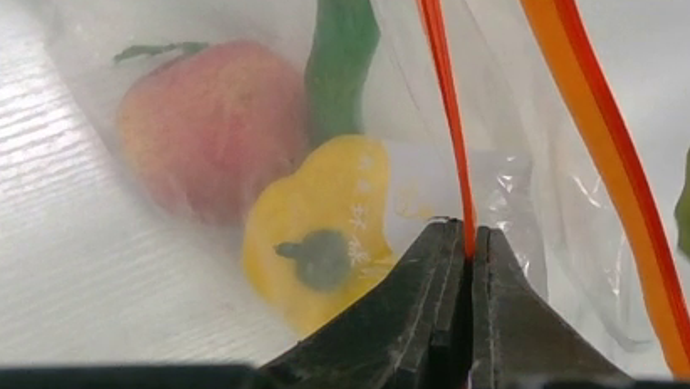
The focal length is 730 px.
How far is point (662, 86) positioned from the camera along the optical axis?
41.8 cm

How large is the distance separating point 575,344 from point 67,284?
26.6 centimetres

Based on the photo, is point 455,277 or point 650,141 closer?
point 455,277

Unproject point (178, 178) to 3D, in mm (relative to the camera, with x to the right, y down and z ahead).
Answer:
(-68, -7, 328)

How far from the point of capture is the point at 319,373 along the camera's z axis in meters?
0.079

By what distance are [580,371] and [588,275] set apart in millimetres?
346

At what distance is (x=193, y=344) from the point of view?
32.9 cm

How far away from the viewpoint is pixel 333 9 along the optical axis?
0.351 metres

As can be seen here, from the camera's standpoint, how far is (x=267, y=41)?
341mm

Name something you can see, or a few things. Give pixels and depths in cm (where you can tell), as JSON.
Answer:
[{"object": "thin green pod", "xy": [341, 15], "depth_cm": 35.3}, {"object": "pink-red fruit", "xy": [207, 116], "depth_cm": 33.2}, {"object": "yellow pepper", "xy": [314, 242]}]

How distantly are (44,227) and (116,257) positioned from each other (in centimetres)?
2.9

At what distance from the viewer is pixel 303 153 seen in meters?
0.348

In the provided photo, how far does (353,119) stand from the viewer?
356 millimetres

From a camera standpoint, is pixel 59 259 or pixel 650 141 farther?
pixel 650 141

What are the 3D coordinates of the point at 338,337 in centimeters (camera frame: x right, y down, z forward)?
(0.0, 1.7, 9.1)

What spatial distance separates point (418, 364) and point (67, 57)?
0.271 m

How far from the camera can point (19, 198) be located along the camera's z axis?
0.309 meters

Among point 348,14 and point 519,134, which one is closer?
point 348,14
